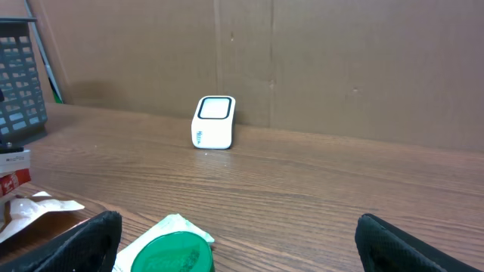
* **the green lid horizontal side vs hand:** left
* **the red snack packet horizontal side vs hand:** left
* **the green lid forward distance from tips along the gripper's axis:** 7.6 cm
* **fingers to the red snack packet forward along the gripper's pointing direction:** 18.7 cm
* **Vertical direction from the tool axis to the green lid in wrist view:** down
